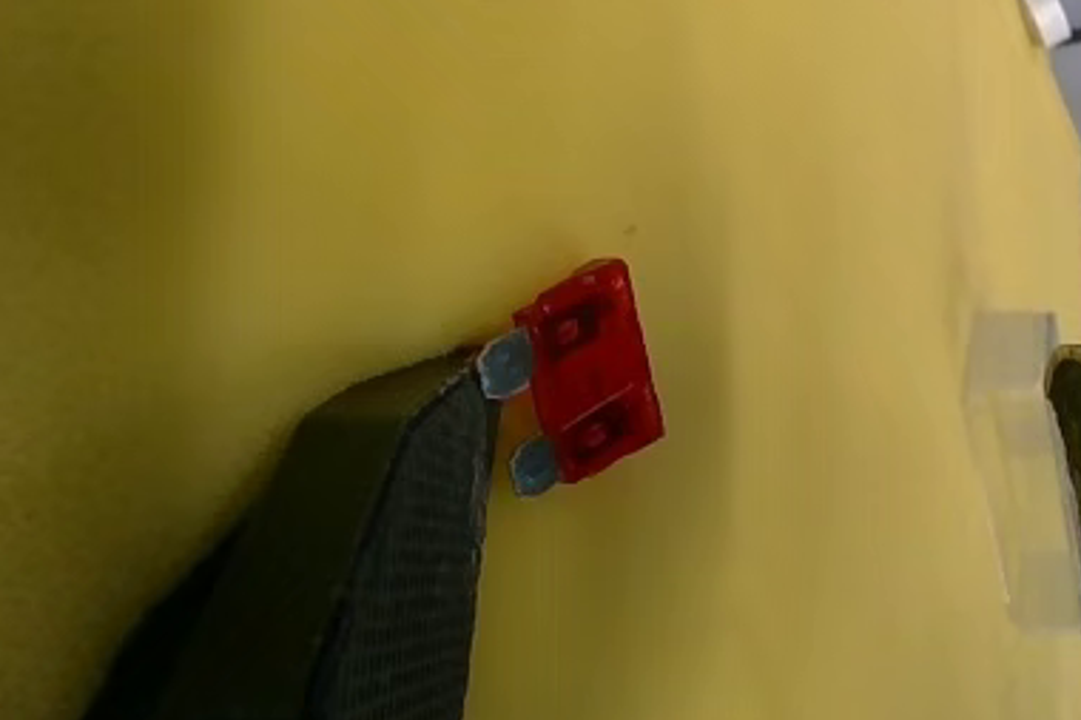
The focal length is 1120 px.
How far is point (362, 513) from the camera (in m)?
0.069
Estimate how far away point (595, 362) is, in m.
0.110
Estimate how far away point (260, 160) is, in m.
0.083
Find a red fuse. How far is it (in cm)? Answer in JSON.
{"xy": [593, 368], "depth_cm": 11.0}
